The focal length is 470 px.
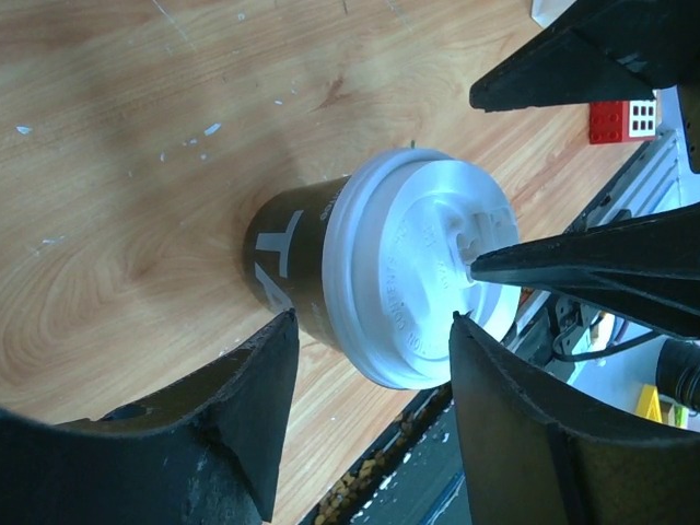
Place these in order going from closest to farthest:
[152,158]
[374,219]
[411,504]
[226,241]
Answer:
[374,219] < [152,158] < [226,241] < [411,504]

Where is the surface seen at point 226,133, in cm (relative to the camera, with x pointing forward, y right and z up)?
(22.1, -5.6, 5.9)

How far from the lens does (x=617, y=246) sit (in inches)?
4.87

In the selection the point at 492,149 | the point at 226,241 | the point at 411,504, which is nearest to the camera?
the point at 226,241

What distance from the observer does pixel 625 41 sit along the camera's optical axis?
0.488 ft

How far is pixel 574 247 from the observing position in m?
0.13

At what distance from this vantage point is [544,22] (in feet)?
1.24

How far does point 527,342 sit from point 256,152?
1.007 ft

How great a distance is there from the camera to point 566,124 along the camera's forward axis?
0.43 m

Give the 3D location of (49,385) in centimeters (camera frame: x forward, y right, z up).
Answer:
(18.6, -11.5, -4.7)

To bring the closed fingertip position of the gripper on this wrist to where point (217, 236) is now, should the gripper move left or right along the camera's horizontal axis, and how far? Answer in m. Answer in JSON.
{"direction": "left", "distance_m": 0.069}

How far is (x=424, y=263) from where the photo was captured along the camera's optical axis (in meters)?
0.16

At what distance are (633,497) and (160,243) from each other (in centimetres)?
19.7

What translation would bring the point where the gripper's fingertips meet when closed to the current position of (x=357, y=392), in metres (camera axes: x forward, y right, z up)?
(0.142, -0.003, -0.061)

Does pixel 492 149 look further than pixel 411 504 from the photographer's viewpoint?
Yes

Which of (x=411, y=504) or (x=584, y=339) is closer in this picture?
(x=411, y=504)

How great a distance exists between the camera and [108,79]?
0.620 ft

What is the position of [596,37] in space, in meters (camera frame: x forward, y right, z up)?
(0.149, 0.080, 0.073)

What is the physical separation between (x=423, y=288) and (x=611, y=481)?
0.11 meters

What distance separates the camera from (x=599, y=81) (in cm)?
16.7

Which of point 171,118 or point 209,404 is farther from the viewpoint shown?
point 171,118

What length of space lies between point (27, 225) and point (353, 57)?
0.18 meters

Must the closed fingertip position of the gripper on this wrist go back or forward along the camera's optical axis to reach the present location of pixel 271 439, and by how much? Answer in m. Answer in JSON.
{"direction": "back", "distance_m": 0.040}

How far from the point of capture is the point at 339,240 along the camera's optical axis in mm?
149

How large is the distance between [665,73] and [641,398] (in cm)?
62.6

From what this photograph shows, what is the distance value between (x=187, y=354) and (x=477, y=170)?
15.1cm

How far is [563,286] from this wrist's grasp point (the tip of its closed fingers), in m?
0.07
